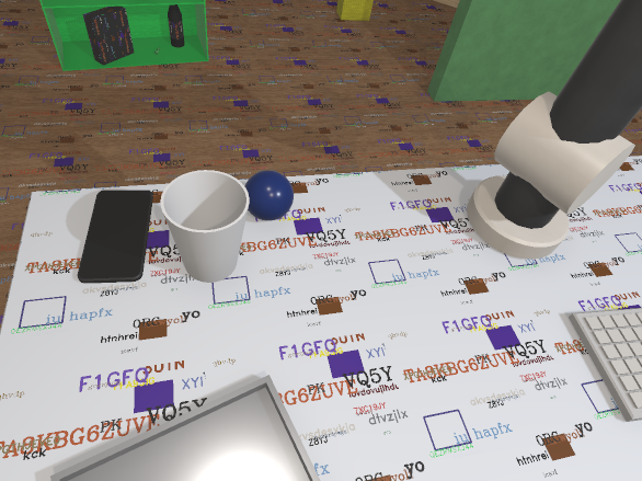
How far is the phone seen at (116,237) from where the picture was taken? approx. 0.552 m
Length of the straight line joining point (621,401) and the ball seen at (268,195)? approx. 0.467 m
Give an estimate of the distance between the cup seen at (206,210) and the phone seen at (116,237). approx. 0.119 m
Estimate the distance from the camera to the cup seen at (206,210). approx. 0.538 m
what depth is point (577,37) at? approx. 1.957 m
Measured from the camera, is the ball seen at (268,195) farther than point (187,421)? yes
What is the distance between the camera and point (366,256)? approx. 0.597 m
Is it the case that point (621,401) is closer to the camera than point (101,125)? yes
